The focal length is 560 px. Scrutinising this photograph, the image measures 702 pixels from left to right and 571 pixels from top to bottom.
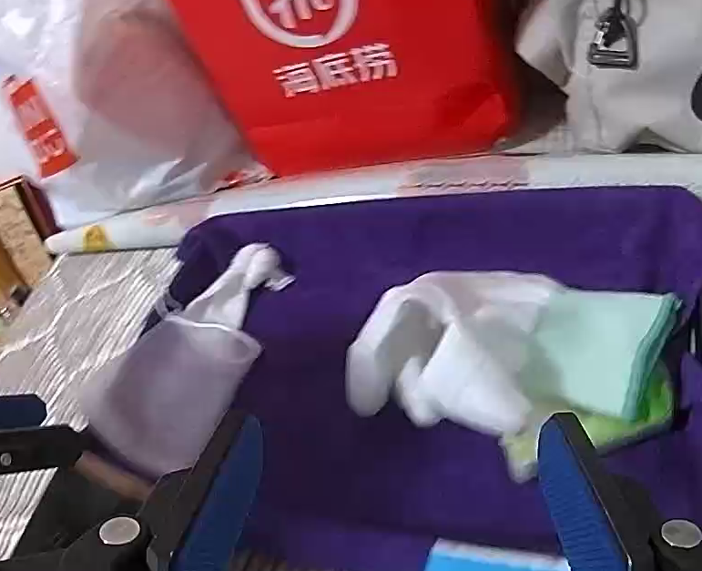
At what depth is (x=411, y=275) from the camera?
0.34 m

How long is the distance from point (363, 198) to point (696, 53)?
0.23m

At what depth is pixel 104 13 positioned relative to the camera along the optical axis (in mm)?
391

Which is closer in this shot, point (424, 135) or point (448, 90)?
point (448, 90)

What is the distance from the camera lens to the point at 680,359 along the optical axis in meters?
0.21

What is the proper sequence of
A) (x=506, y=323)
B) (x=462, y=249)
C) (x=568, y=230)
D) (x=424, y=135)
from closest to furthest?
(x=506, y=323), (x=568, y=230), (x=462, y=249), (x=424, y=135)

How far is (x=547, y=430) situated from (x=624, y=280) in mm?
192

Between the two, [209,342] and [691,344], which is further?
[209,342]

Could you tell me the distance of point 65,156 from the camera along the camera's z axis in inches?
17.73

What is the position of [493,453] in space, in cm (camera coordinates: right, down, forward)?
(6.5, 7.8, 24.4)

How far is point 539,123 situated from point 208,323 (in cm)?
28.6

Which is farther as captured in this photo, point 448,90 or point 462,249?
point 448,90

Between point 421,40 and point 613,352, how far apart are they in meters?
0.24

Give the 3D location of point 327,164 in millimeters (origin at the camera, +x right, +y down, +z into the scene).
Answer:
(-21, -101, 463)

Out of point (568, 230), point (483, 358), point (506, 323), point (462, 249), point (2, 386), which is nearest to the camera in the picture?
point (483, 358)

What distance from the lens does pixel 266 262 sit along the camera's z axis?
1.255 feet

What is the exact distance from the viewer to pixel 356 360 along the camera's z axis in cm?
26.0

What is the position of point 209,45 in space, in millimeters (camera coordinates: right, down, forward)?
(-115, -188, 407)

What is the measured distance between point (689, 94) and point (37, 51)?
1.600ft

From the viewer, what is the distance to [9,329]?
528mm

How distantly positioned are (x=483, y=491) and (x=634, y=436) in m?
0.07

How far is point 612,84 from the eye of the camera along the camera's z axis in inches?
11.73

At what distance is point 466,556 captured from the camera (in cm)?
16.8
